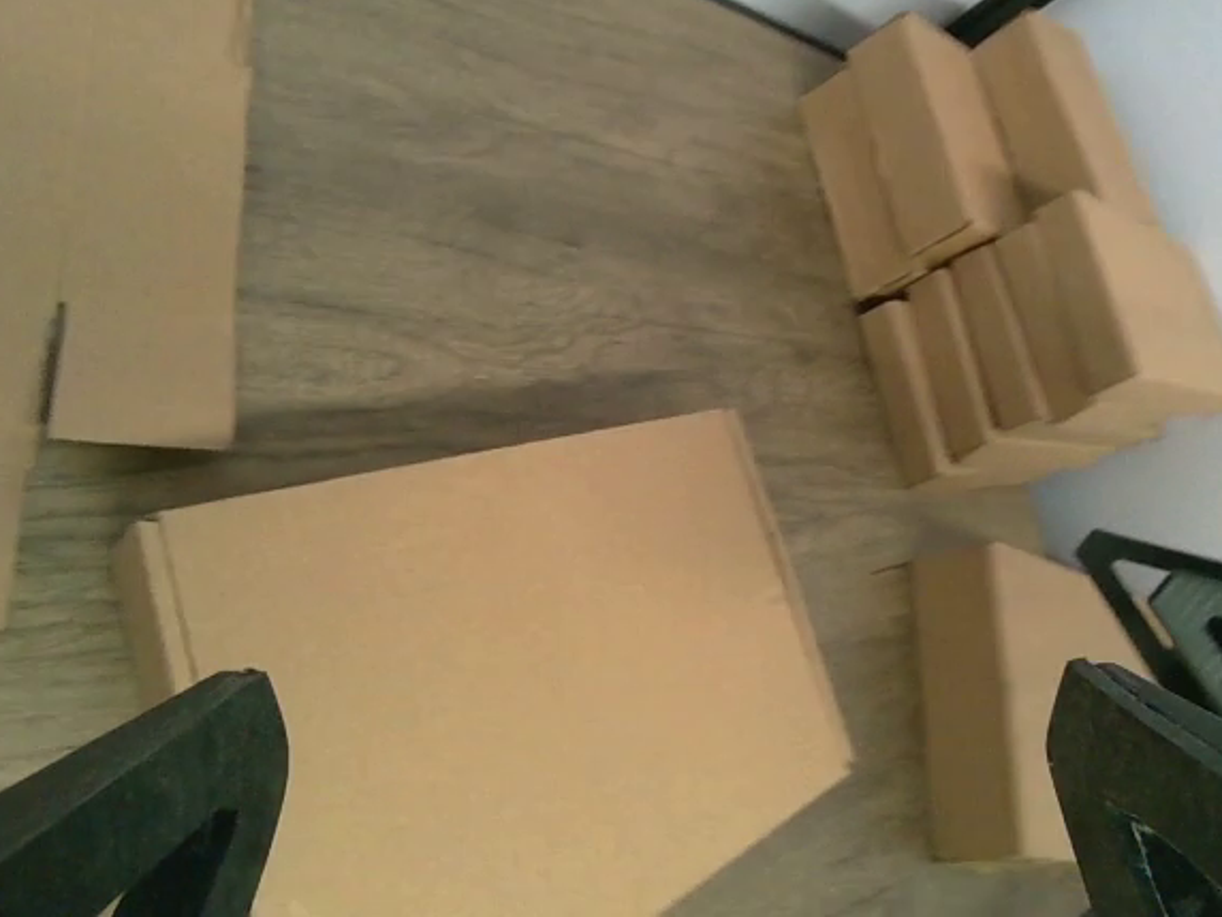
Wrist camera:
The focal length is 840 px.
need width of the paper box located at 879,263 That'd be about 4.5 cm.
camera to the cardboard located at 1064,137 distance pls Roughly 62.2 cm from the viewpoint.
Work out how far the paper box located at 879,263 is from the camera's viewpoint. 62.6 cm or so.
